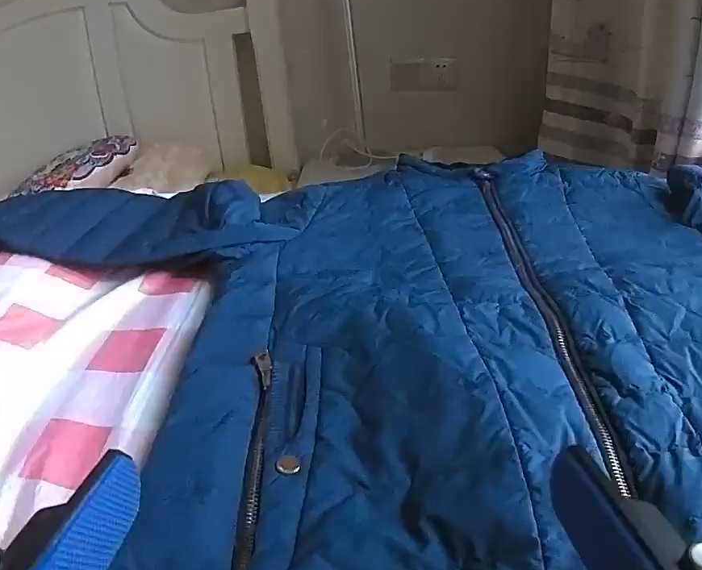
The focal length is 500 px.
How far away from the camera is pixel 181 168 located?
1.123m

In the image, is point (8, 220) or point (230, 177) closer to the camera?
point (8, 220)

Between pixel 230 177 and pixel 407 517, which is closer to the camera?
pixel 407 517

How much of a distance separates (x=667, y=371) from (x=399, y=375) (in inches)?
6.33

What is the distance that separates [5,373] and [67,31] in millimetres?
1166

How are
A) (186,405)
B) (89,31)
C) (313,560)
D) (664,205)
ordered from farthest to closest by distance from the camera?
(89,31) > (664,205) > (186,405) > (313,560)

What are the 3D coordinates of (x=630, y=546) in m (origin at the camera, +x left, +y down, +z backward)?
(-0.047, 0.043, -0.065)

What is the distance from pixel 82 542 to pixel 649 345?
30.3 cm

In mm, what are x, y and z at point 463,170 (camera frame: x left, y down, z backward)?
(-136, -139, -582)

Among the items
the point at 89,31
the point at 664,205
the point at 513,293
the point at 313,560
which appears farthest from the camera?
the point at 89,31

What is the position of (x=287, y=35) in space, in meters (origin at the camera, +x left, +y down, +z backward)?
(0.157, -0.633, -1.139)

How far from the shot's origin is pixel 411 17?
1.121 m

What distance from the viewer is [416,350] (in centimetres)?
27.1

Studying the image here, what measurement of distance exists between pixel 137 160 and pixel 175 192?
0.604 ft

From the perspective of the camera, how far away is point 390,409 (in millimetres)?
245

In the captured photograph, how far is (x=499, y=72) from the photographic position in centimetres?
118.7

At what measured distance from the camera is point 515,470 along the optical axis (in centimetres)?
18.8

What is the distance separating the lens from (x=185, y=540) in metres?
0.194

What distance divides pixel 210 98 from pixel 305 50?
0.273 meters

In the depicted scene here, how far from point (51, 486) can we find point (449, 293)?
301 millimetres

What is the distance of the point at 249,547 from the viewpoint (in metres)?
0.191

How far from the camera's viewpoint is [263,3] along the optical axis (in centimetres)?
105.8
